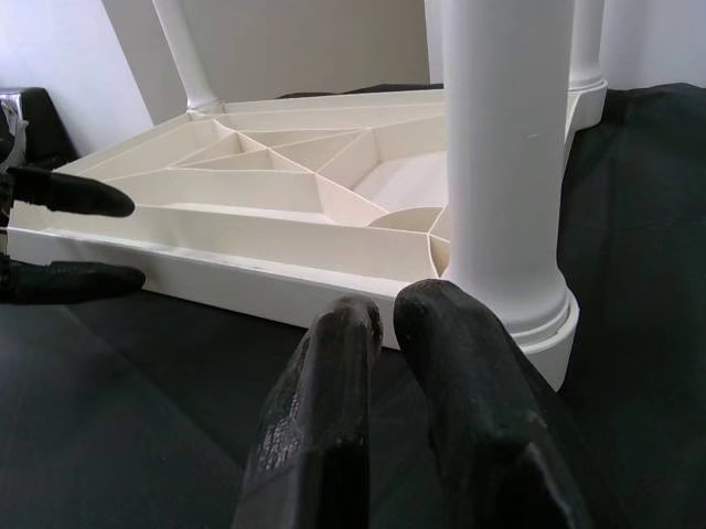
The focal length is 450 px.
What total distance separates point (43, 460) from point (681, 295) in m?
0.306

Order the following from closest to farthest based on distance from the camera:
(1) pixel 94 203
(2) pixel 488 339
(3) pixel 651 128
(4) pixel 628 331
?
(2) pixel 488 339 < (4) pixel 628 331 < (1) pixel 94 203 < (3) pixel 651 128

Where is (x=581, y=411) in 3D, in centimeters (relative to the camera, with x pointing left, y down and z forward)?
(-8.5, 5.6, 16.3)

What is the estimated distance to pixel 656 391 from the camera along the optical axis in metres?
0.166

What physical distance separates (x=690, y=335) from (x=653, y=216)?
111mm

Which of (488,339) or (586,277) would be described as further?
(586,277)

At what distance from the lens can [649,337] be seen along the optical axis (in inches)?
7.47

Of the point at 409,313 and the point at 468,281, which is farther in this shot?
the point at 468,281

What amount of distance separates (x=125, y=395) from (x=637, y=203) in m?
0.327

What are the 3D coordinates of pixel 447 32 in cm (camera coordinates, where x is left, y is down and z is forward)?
(-2.8, -6.6, 12.9)

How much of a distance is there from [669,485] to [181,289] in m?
0.248

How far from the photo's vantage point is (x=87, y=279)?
0.242 metres

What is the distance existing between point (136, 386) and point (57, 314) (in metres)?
0.117

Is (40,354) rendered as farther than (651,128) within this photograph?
No

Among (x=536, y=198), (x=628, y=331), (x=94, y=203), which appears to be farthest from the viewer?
(x=94, y=203)

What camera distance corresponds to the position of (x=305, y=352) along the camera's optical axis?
73 millimetres

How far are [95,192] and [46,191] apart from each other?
27 millimetres

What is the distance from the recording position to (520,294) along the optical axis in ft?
0.509

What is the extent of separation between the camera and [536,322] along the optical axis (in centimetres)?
15.8

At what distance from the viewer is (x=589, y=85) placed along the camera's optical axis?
43.9 cm

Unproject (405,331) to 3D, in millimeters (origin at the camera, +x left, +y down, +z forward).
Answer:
(-11, 15, 92)

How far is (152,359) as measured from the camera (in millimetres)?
249

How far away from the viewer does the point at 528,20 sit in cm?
11.7
